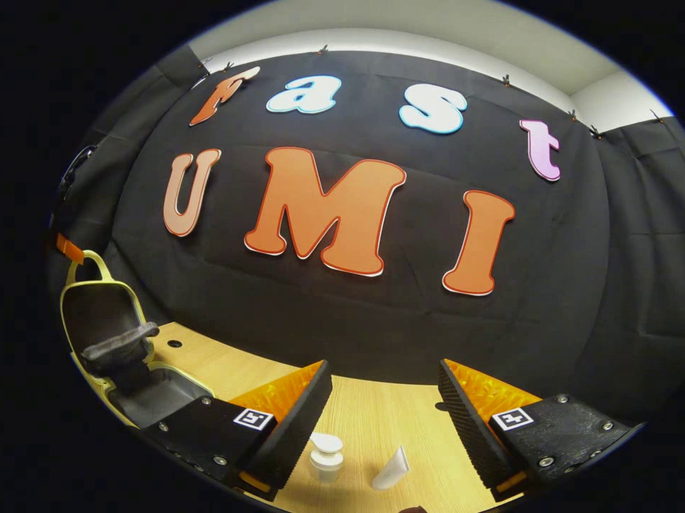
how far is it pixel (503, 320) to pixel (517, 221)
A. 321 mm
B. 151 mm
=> A. 321 mm
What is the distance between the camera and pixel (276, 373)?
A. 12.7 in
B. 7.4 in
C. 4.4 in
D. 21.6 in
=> D. 21.6 in
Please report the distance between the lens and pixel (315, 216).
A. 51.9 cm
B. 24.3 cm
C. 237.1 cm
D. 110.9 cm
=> A. 51.9 cm
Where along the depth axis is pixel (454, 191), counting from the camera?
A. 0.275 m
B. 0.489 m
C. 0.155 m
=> B. 0.489 m
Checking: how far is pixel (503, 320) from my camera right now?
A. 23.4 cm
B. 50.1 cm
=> B. 50.1 cm
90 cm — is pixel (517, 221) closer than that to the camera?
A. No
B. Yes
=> B. Yes
